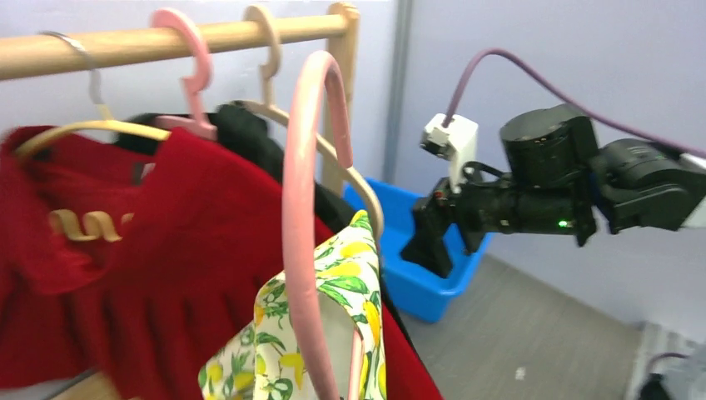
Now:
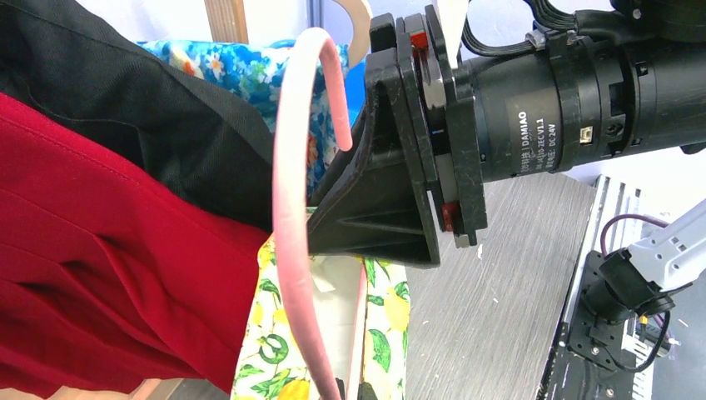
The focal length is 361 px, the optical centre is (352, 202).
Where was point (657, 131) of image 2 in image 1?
moved
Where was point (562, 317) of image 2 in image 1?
out of view
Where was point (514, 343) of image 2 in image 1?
out of view
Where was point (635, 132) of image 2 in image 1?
moved
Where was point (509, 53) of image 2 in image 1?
moved
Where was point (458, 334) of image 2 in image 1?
out of view
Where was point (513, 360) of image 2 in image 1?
out of view
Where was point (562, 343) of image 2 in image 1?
out of view
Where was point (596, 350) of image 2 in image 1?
out of view
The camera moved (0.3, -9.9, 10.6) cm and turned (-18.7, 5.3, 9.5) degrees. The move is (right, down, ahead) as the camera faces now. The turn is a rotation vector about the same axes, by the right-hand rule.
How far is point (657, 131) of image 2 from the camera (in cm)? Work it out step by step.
Match in image 1: it moved, so can't triangulate
Depth ≈ 13.9 cm
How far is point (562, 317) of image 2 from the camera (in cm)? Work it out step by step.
Match in image 1: out of view, so can't triangulate
Depth ≈ 52.1 cm
